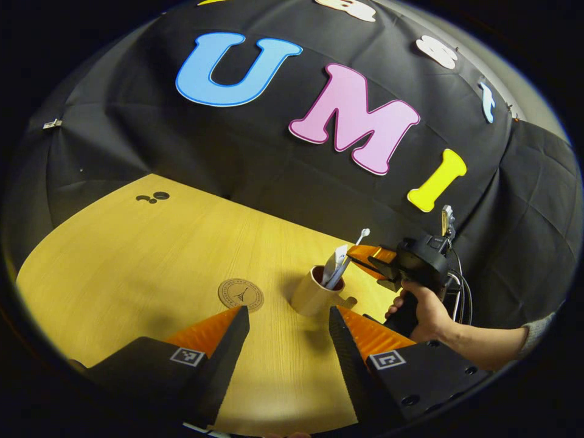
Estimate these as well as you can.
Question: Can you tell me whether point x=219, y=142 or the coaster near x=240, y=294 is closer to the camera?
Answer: coaster near x=240, y=294

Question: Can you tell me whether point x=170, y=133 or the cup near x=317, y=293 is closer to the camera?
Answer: cup near x=317, y=293

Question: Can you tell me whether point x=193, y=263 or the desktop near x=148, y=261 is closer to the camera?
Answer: desktop near x=148, y=261

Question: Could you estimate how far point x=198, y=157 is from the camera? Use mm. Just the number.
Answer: 570

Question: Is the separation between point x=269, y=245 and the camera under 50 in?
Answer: yes

